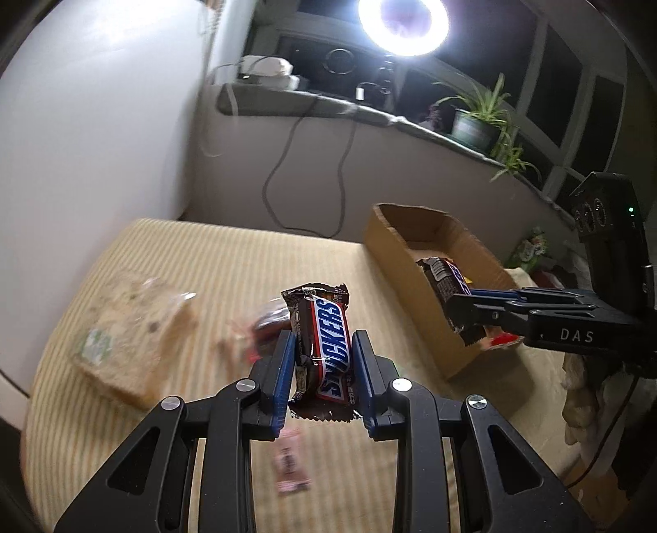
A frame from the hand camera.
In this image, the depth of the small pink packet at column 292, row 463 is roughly 13.6cm.
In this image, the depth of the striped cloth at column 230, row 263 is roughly 27.8cm.
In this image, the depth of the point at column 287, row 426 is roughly 16.1cm.
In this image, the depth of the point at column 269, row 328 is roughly 19.8cm.
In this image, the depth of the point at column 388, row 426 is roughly 6.5cm.
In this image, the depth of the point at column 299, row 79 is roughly 48.1cm.
